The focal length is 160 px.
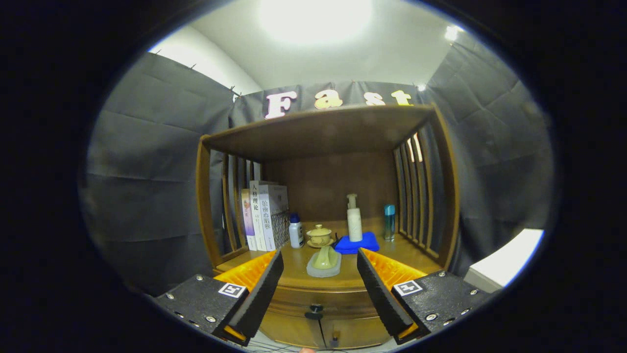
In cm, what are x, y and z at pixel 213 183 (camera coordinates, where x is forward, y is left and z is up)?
(87.8, 66.8, -0.1)

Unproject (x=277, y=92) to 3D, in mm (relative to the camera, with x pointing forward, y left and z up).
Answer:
(1221, 365, 946)

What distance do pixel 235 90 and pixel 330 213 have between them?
5.551 feet

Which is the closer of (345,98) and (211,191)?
(211,191)

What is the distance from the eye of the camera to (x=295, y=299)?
0.251 m

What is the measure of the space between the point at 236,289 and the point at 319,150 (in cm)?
50.7

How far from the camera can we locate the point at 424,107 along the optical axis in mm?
229

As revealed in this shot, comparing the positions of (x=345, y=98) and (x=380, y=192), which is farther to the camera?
(x=345, y=98)

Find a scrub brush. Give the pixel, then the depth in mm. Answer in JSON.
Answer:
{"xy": [324, 261], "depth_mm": 314}

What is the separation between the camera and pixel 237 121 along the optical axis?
3.587 feet

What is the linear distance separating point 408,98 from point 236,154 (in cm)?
147.6

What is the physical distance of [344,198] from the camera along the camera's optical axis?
59.5 cm

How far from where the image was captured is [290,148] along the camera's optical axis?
478mm

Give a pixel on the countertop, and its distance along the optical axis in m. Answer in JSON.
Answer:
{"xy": [294, 267], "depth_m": 0.360}

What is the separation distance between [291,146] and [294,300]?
1.508 ft

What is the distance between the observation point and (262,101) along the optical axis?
47.38 inches

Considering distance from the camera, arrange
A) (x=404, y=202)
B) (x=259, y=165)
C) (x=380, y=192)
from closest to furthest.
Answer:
1. (x=404, y=202)
2. (x=380, y=192)
3. (x=259, y=165)

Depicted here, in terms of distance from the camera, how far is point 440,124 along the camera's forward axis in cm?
22.2

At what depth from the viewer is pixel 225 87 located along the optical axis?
111.2 centimetres

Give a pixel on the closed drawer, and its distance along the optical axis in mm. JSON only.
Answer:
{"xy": [316, 298], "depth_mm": 243}
